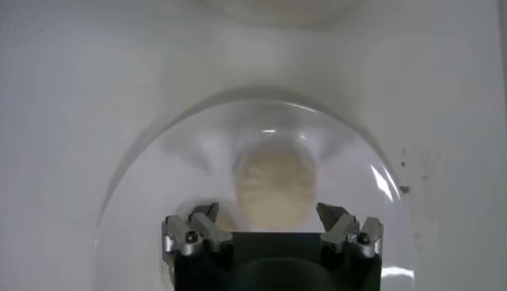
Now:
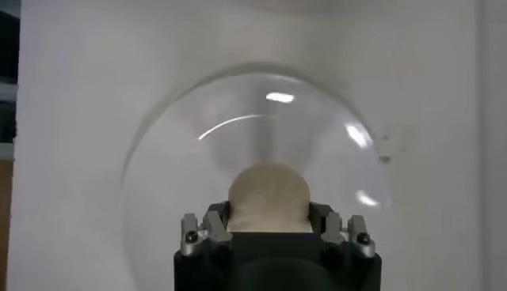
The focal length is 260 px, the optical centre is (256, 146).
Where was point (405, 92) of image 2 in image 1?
[421, 112]
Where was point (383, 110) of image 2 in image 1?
[398, 133]
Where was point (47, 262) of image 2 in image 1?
out of view
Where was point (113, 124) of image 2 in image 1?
[94, 158]
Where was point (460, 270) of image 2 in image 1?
out of view
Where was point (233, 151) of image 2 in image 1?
[231, 185]
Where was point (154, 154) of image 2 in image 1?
[140, 192]
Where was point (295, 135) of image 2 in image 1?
[301, 165]
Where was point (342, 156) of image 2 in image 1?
[355, 187]
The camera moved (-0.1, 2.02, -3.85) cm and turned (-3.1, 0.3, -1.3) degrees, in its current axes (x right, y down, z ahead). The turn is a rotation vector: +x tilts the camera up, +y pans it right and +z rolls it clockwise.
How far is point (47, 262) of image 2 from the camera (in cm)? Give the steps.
Match in image 1: out of view, so can't triangulate
Depth ≈ 29.4 cm
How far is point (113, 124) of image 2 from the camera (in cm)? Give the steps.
Match in image 1: (94, 158)
Lens distortion: small
Corrected for the turn = (94, 158) rotated by (3.1, -0.3, 1.3) degrees = (92, 140)
Parallax in x = 92 - 113 = -21 px
Pixels from centre = 92 - 256 = -164 px
Depth = (focal length × move right - pixels from centre × move ahead) / parallax = (260 × (-0.1) - (-164) × (-3.85)) / (-21) = (-26 - 631.4) / (-21) = -657.4 / (-21) = 31.3 cm
